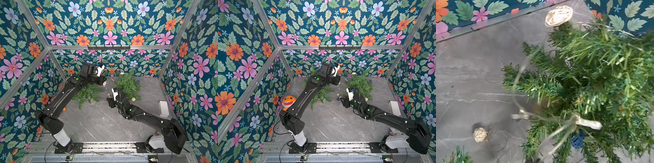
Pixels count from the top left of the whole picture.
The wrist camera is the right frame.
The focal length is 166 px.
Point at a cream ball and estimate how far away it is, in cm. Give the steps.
Location: (559, 15)
Edges: (545, 22), (572, 8)
Span in pixels = √((572 - 545)² + (22 - 8)²) = 30 px
True span ≈ 3.9 cm
Depth = focal length · true span / span in pixels = 166 · 3.9 / 30 = 21.6 cm
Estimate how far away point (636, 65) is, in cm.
17.5
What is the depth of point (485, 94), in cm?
43.9
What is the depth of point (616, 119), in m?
0.223
